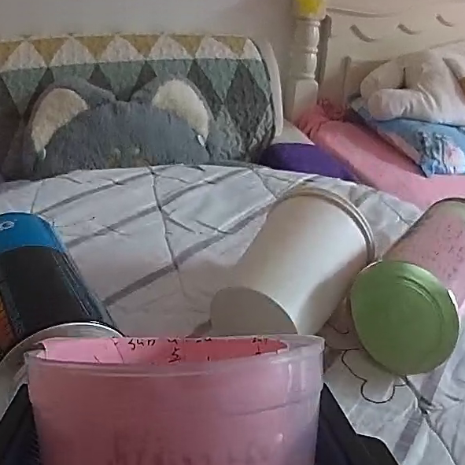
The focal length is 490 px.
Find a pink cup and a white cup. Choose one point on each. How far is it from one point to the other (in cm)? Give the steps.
Pink cup: at (178, 451), depth ≈ 7.8 cm
White cup: at (314, 241), depth ≈ 25.5 cm
Difference in the image plane ≈ 8.9 cm
Depth difference = 25.5 - 7.8 = 17.7 cm
Distance = sqrt(difference in the image plane^2 + depth difference^2) = sqrt(8.9^2 + 17.7^2) = 19.8 cm
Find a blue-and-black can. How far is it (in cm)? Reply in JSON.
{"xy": [25, 291], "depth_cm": 20.2}
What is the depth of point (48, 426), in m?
0.09
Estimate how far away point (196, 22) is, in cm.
114.8
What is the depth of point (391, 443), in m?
0.20
